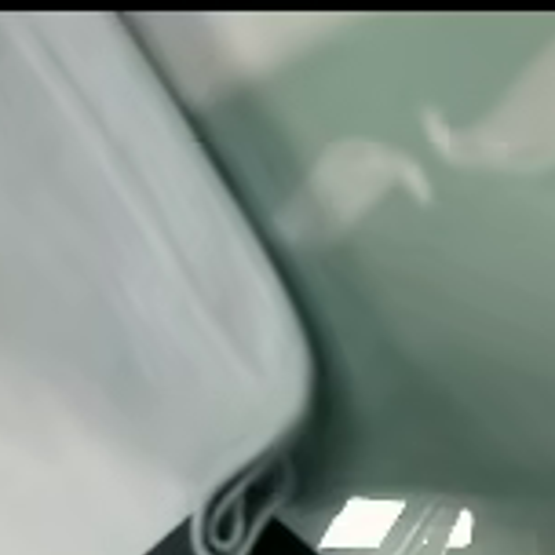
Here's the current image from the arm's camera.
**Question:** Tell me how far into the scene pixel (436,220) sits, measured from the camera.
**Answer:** The depth is 13.5cm.

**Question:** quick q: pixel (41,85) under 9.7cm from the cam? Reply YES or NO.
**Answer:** NO

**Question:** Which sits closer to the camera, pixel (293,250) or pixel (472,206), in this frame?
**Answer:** It looks like pixel (472,206) is nearer.

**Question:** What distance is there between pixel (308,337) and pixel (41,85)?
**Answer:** Straight line: 7.0cm.

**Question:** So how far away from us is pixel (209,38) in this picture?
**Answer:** 14.1cm, roughly.

